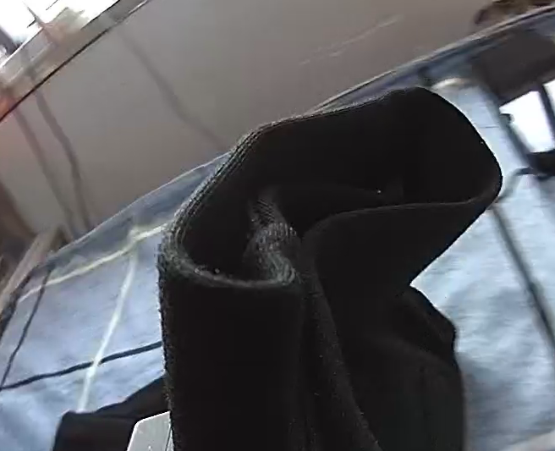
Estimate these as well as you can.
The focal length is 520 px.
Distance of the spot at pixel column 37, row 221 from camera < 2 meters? Yep
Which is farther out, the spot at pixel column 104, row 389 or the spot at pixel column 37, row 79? spot at pixel column 37, row 79
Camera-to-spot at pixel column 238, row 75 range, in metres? 0.679
